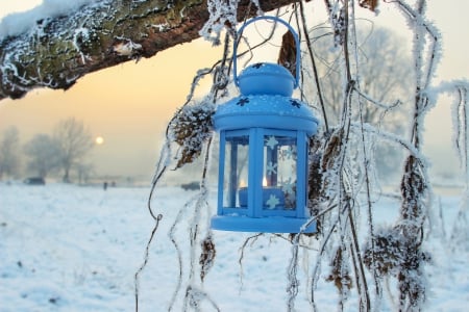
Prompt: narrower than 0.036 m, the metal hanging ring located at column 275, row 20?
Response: nope

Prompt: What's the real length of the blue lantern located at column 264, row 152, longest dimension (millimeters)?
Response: It's 221 mm long.

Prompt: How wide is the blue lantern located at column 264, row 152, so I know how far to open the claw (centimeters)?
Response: About 8.8 cm.

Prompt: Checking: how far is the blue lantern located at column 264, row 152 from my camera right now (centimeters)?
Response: I'd estimate 68.0 cm.

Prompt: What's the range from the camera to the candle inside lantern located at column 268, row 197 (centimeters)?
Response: It's about 68.8 cm away.

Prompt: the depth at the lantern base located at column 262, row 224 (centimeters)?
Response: I'd say 65.2 cm.

